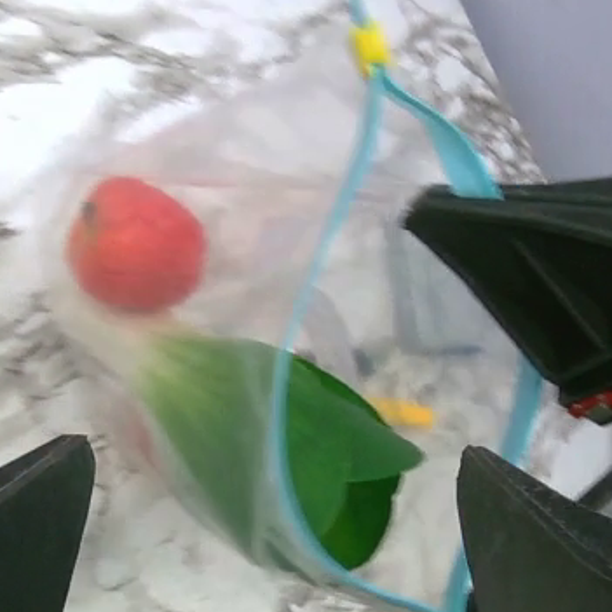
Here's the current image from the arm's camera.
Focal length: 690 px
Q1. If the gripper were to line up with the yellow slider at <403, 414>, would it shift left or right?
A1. right

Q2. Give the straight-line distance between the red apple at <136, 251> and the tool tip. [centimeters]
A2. 21.8 cm

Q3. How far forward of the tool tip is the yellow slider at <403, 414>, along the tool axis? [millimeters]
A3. 250 mm

